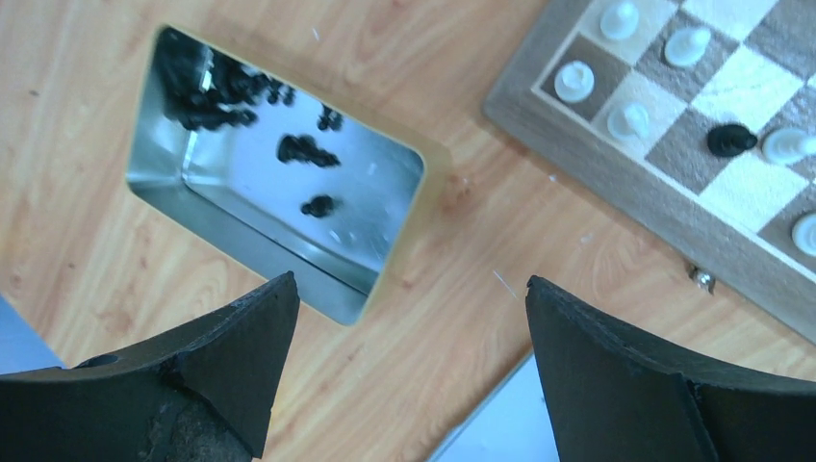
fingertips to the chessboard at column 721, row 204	15.5 cm
